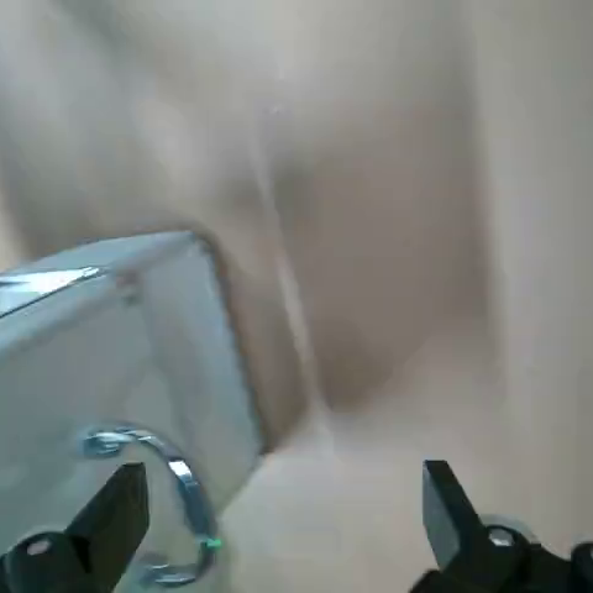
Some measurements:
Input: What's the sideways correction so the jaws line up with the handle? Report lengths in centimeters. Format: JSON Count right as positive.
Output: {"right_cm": -12.6}
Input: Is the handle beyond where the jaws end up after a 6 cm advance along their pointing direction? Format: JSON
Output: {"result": true}
